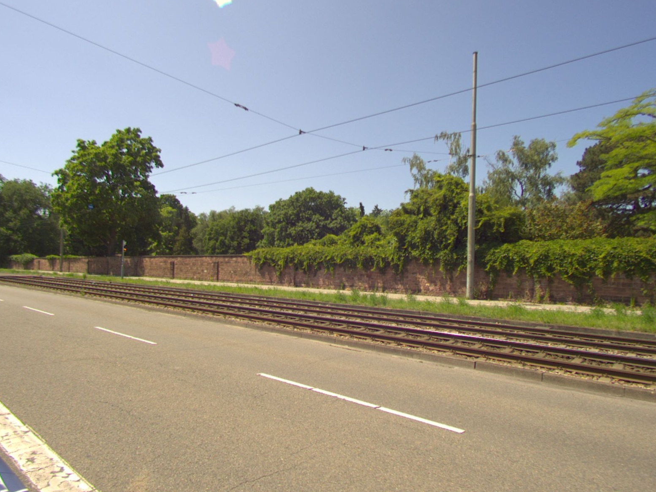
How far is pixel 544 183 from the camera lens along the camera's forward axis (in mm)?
36948

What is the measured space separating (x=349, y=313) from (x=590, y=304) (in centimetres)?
993

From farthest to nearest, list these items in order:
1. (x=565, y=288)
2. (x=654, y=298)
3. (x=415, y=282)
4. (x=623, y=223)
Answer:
(x=623, y=223) → (x=415, y=282) → (x=565, y=288) → (x=654, y=298)

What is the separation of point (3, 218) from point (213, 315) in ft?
281

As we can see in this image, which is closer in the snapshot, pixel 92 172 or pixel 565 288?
pixel 565 288

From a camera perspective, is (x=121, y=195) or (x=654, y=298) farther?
(x=121, y=195)

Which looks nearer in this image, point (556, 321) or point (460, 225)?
point (556, 321)

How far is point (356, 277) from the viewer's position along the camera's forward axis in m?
24.6

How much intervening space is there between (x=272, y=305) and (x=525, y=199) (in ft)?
90.0

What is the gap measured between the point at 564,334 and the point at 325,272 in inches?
610

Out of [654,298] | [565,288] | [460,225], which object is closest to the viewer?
[654,298]

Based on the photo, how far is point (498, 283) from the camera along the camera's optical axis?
19.7 m

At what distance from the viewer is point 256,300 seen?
20.7m

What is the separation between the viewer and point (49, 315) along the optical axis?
1300 centimetres

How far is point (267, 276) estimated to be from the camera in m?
29.1

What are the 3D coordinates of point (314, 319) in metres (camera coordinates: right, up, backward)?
(-0.49, -2.53, -14.80)

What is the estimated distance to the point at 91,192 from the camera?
44.3 meters

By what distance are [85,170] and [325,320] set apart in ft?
154

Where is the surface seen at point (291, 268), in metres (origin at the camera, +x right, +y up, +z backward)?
(-2.41, -1.44, -27.58)

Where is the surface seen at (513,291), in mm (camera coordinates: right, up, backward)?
(8440, -2001, -19308)

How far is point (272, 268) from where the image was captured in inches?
1126

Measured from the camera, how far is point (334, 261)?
2523 centimetres

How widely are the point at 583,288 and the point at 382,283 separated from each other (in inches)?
376
